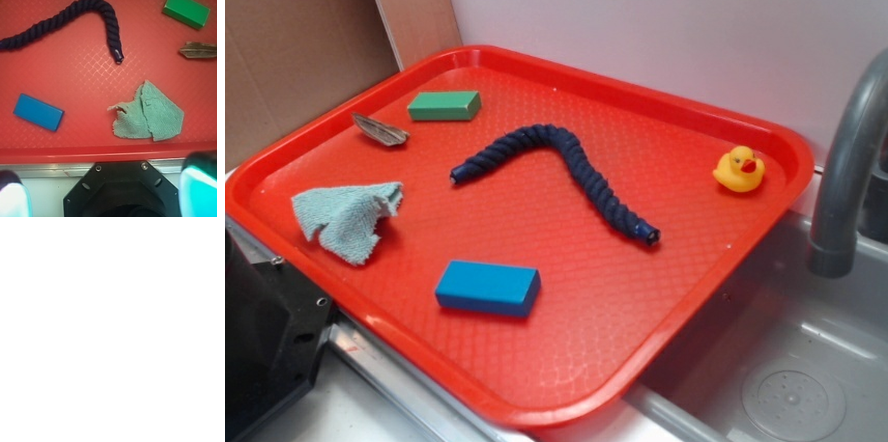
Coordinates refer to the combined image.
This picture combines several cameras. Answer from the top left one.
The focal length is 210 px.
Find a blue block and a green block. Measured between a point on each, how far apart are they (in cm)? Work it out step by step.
Blue block: at (39, 111), depth ≈ 27.1 cm
Green block: at (187, 8), depth ≈ 28.4 cm
Offset across the image ≈ 24.5 cm
Depth offset = 28.4 − 27.1 = 1.3 cm
Distance = √(offset across the image² + depth offset²) = √(24.5² + 1.3²) = 24.5 cm
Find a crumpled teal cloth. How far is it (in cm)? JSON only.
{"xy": [147, 114], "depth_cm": 27.6}
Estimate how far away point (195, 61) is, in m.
0.290
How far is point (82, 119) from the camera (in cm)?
28.4
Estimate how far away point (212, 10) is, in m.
0.295
